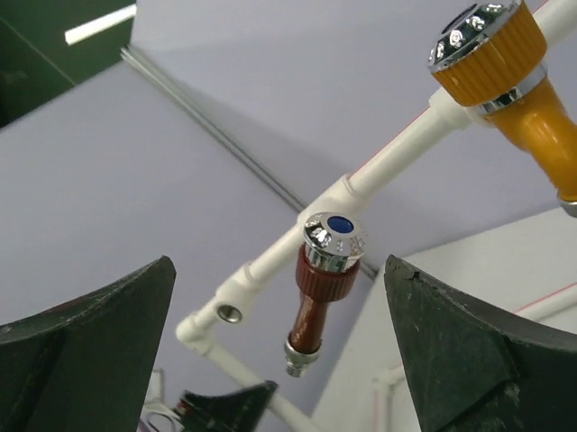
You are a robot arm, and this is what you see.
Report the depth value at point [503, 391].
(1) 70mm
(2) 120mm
1
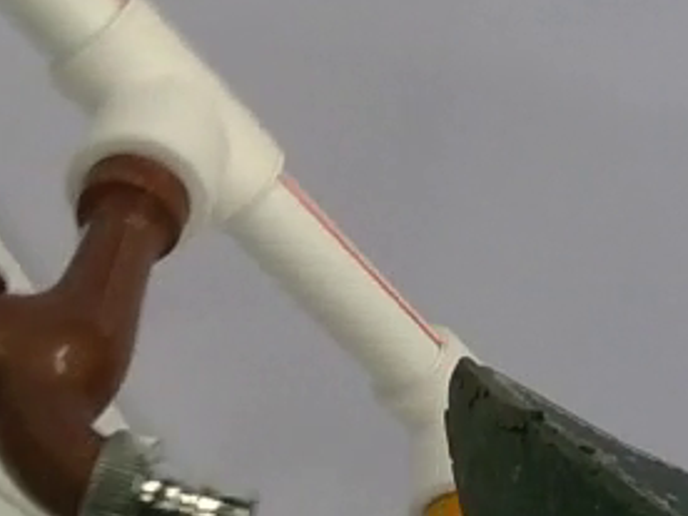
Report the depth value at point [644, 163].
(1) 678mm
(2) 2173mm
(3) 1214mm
1
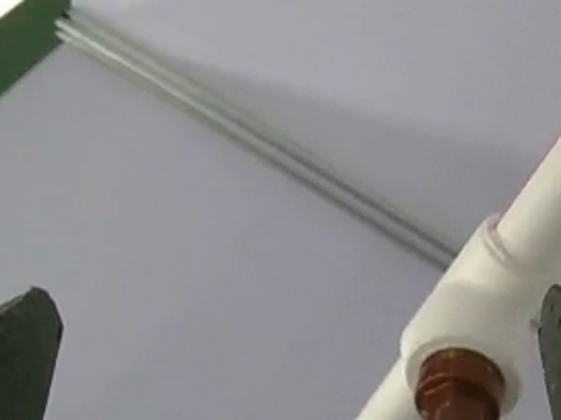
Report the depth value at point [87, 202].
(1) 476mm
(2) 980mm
2
